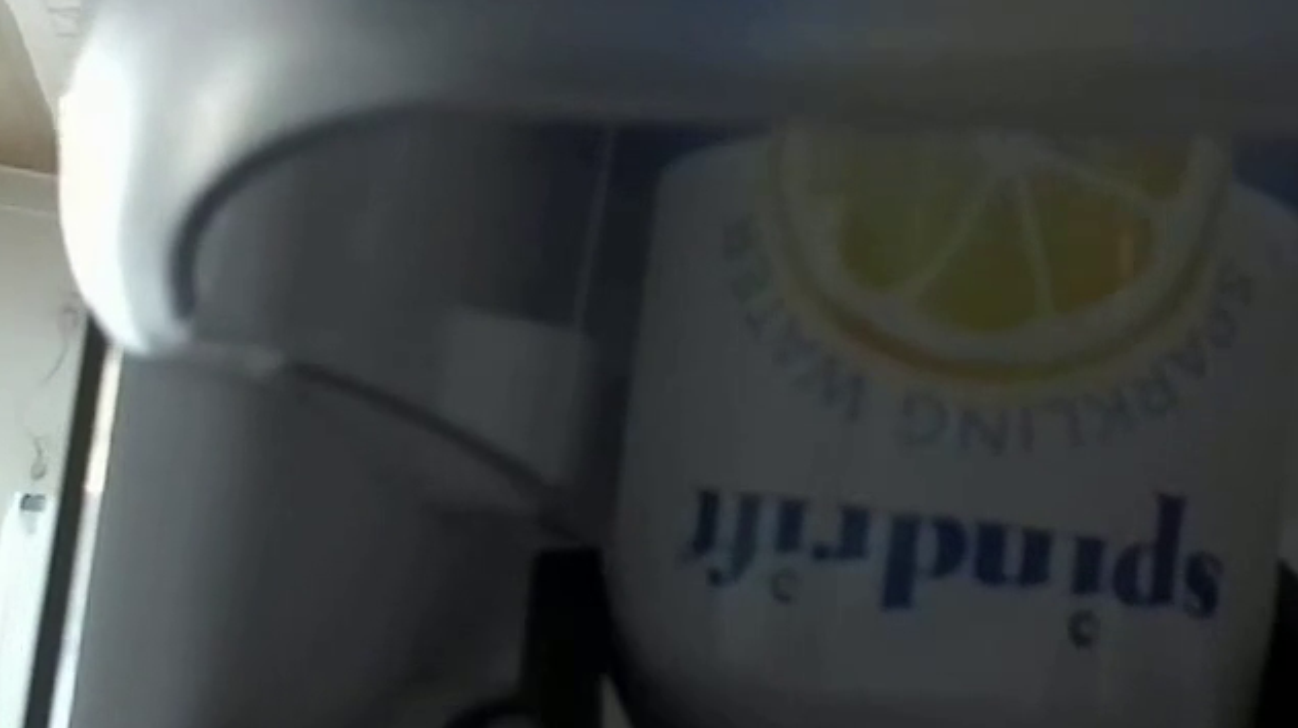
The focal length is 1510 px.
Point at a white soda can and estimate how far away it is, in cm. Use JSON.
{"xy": [949, 506], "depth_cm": 12.4}
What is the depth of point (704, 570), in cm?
13.2
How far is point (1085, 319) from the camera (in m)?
0.123
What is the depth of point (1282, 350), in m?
0.130
